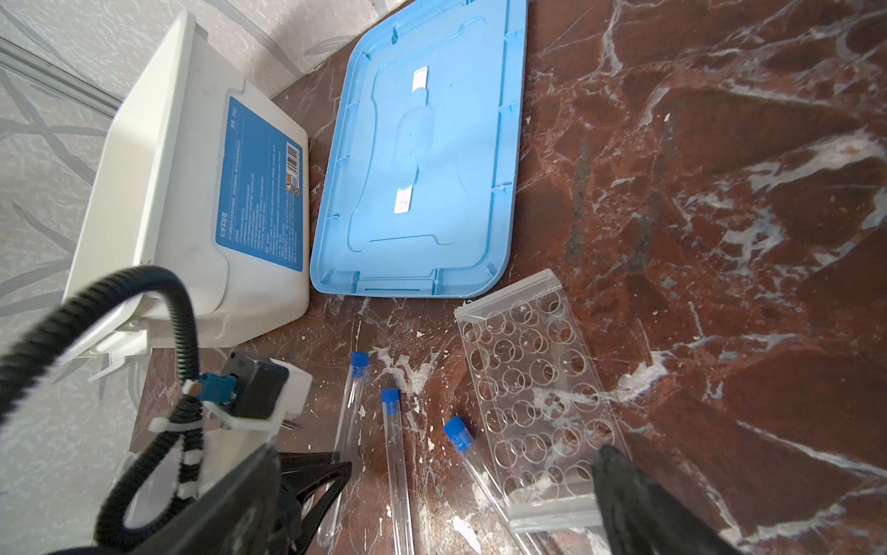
[request] Starting at the gripper's fingertips, how far do you go along each camera axis (x right, y down, z forward) to get to the blue label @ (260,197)? Answer in cm as x, y, z.
[reply] (-19.5, -13.8, 26.4)
[request] What is the 3D position of the lid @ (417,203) relative to the camera, given as x, y, z in cm with axes x right, y down, z forward?
[reply] (-1.5, -7.3, 32.0)
